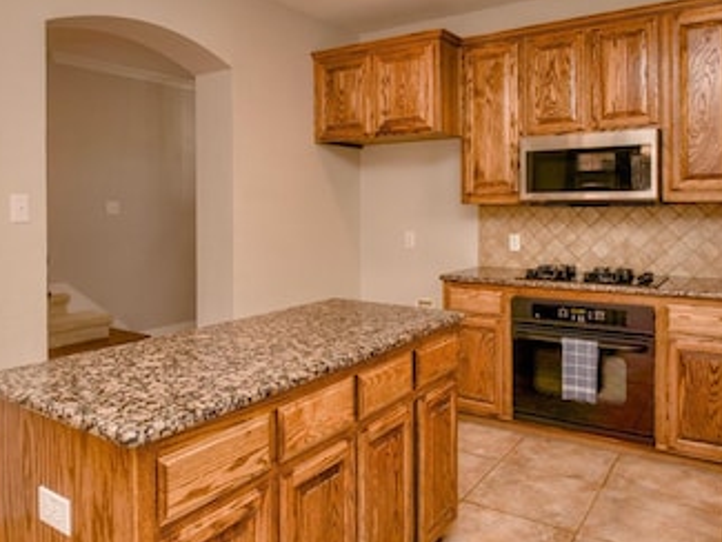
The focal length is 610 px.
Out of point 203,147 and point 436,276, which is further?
point 436,276

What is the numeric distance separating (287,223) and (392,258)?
3.25 feet

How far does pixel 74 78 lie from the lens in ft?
18.5

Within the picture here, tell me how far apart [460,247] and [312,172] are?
121 centimetres

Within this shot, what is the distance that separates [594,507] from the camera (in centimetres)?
285

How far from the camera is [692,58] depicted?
10.7 ft

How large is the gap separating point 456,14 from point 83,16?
2.59 m

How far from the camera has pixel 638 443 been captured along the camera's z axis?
3391 millimetres

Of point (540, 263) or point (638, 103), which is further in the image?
point (540, 263)

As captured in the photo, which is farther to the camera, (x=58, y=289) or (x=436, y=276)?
(x=58, y=289)

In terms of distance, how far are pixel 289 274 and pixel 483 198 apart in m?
1.40

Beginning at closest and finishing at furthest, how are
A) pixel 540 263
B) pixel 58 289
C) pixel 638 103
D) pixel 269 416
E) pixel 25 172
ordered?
pixel 269 416, pixel 25 172, pixel 638 103, pixel 540 263, pixel 58 289

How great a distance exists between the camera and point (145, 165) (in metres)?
6.35

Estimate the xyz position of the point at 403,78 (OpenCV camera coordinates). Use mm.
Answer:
(269, -1276, 3942)

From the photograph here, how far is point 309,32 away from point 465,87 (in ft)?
3.96

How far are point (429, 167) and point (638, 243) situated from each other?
1.51m

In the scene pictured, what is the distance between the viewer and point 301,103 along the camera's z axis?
4.22m

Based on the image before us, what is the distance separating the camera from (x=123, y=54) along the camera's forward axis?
5522 millimetres

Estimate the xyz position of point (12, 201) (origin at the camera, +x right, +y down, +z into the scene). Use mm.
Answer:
(-1520, -310, 2584)

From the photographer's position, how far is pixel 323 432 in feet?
5.66

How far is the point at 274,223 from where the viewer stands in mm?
4061

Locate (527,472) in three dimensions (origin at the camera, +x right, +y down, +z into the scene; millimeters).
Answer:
(825, 991, 3202)

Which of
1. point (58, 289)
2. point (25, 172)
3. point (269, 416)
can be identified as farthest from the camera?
point (58, 289)
